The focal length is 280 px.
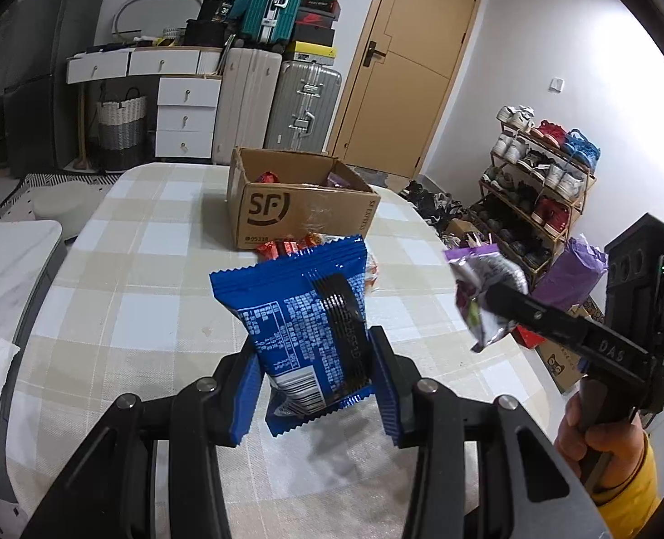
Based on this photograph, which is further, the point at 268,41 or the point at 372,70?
the point at 372,70

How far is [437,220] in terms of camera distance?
1972 millimetres

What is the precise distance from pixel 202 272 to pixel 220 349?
0.374ft

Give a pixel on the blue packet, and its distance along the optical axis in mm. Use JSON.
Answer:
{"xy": [298, 320], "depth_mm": 108}

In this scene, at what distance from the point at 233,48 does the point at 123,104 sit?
0.788m

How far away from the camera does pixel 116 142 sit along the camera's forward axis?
128.1 centimetres

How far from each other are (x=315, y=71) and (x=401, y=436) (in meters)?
1.902

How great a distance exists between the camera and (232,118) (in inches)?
60.87

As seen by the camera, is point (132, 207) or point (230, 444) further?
point (132, 207)

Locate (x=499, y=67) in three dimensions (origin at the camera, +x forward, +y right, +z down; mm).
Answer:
(1816, 1693, -1963)

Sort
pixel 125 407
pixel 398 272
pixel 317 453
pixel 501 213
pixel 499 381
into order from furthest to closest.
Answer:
pixel 501 213, pixel 398 272, pixel 499 381, pixel 317 453, pixel 125 407

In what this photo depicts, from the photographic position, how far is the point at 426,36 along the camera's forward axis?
1.931 m

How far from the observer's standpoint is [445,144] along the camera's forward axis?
2.760 meters

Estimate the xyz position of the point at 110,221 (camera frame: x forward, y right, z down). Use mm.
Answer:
(329, -347, -73)

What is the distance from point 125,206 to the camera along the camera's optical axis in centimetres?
36.8

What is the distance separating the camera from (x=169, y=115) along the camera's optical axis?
54.08 inches

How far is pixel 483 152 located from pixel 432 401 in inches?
111.14

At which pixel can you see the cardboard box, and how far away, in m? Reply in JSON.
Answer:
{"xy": [300, 205], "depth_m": 0.385}

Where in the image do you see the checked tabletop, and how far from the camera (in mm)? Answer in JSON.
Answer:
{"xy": [144, 257], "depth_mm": 304}

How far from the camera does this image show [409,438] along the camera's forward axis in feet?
0.231
